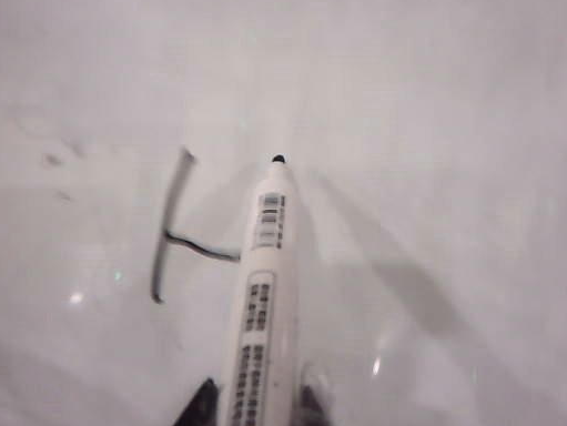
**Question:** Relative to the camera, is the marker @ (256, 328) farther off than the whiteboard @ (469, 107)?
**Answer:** no

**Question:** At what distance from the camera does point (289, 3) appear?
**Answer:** approx. 18.0 centimetres

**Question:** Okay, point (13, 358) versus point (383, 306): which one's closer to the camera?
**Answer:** point (383, 306)

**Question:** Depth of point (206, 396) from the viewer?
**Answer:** approx. 9.1 centimetres

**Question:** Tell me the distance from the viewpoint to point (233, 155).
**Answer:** approx. 20.4 centimetres

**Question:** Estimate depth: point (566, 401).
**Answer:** approx. 19.7 centimetres

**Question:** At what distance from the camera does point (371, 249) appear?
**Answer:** approx. 20.0 centimetres

